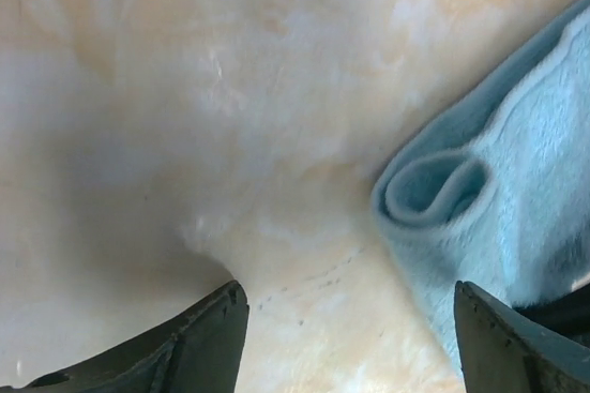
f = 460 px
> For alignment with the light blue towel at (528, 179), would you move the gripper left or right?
right
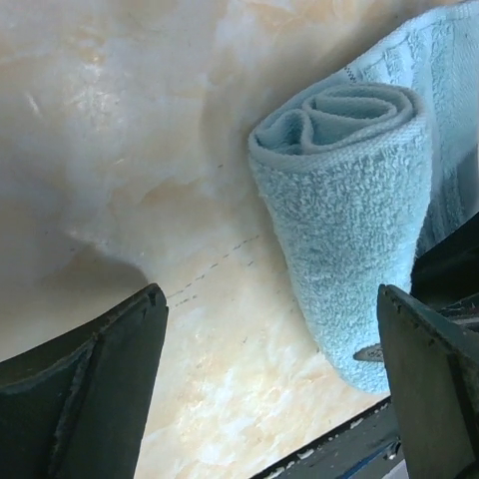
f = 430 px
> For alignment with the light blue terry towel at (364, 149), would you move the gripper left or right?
right
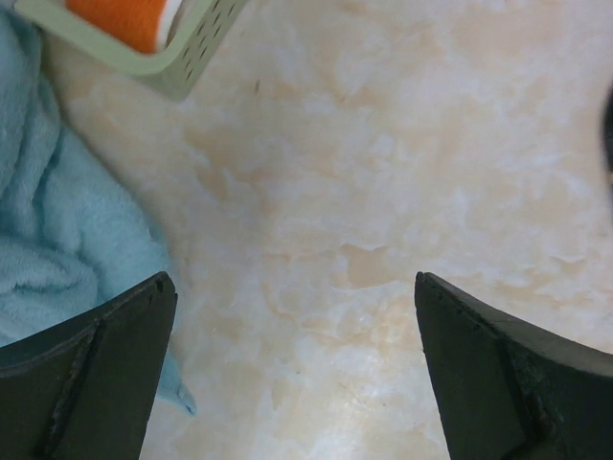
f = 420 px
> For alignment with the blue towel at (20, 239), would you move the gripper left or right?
left
